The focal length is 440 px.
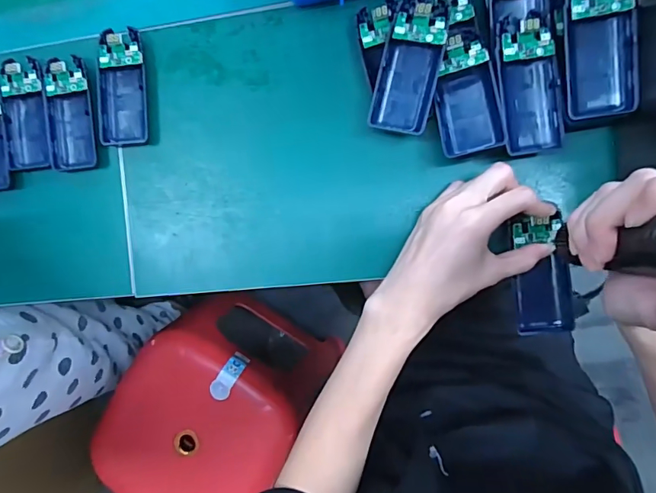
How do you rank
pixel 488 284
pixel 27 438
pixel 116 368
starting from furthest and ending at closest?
pixel 27 438
pixel 116 368
pixel 488 284

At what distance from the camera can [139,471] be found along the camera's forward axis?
0.689 m

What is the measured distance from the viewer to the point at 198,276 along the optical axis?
40.7 centimetres

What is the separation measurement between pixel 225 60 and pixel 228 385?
489 mm

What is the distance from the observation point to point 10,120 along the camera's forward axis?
40.7cm

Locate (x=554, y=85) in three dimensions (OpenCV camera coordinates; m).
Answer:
(0.171, -0.123, 0.354)

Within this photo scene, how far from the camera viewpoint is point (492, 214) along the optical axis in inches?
12.80

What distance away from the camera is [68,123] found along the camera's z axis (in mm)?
405

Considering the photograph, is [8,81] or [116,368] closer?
[8,81]

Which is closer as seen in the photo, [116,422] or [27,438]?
[116,422]

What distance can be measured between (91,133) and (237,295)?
0.726 m

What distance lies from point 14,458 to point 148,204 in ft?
2.852

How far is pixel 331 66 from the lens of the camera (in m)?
0.391

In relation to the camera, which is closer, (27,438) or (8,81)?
(8,81)

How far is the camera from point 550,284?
37.8cm

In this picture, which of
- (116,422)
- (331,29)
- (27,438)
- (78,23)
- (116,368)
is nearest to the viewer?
(331,29)

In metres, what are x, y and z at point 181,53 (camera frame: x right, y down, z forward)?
(-0.136, -0.178, 0.401)

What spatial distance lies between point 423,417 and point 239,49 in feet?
1.316

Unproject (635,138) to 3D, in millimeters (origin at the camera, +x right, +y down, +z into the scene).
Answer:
(234, -82, 360)

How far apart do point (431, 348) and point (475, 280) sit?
0.187 meters

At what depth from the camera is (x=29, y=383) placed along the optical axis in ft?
1.741

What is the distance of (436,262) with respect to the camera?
334 mm

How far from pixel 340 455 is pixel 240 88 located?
32.8 centimetres
